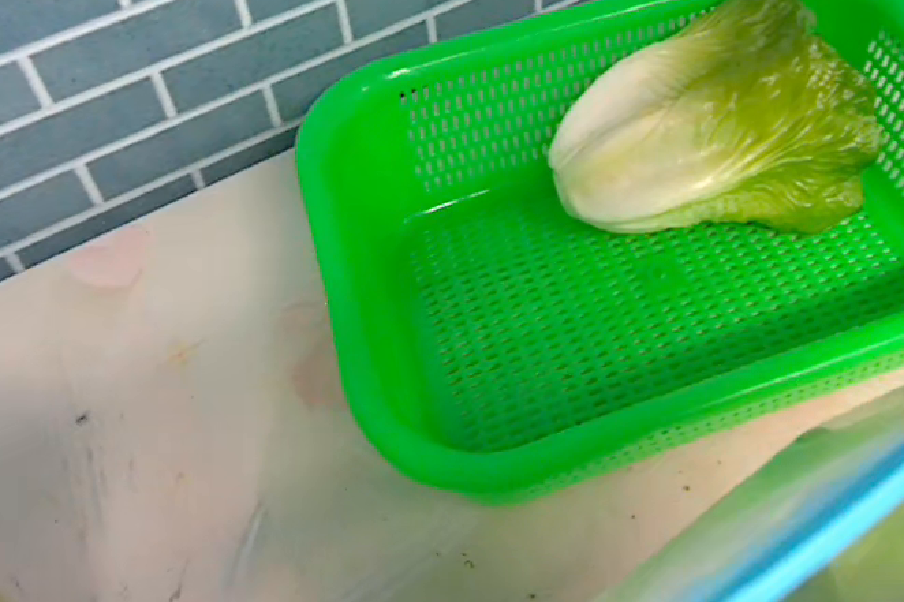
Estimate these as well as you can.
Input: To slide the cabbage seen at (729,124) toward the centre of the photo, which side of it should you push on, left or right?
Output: Right
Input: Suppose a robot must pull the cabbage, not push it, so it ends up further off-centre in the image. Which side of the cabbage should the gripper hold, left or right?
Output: Right
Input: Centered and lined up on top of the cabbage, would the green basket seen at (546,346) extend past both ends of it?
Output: Yes
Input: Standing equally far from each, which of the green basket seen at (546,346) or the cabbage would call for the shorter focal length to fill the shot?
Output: The green basket
